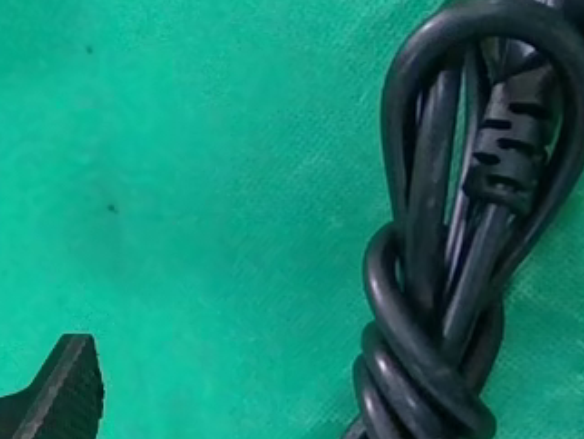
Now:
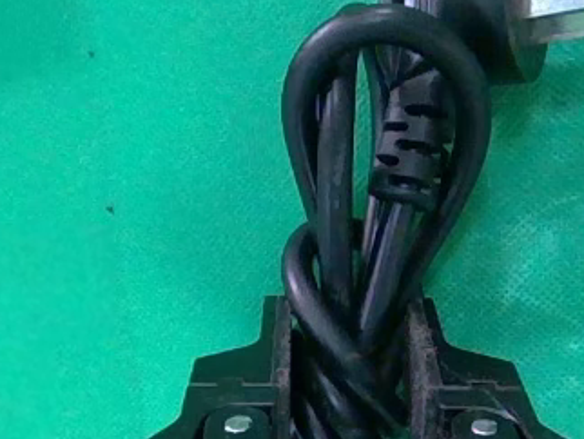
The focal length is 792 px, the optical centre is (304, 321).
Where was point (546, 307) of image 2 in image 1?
[552, 302]
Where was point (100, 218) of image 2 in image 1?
[102, 216]
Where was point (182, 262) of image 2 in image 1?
[185, 259]
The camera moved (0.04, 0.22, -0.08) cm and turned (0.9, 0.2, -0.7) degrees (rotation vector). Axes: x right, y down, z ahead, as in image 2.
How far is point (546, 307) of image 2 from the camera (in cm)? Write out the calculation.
Same point in image 1: (552, 302)
Lens distortion: small
Corrected for the turn = (552, 302) rotated by (-0.9, -0.2, 0.7) degrees = (549, 317)
Shift in y = 317 − 307 = 10 px
Pixels from centre = 317 − 321 = -4 px
Depth = (focal length × move down − pixels from centre × move ahead) / shift = (792 × 0.22 − (-4) × (-0.08)) / 10 = (174.24 − 0.32) / 10 = 173.92 / 10 = 17.4 cm
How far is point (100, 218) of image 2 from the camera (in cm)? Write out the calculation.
Same point in image 1: (102, 216)
Lens distortion: small
Corrected for the turn = (102, 216) rotated by (-0.9, -0.2, 0.7) degrees = (101, 226)
Shift in y = 226 − 218 = 8 px, too small to triangulate
Depth ≈ 20.2 cm
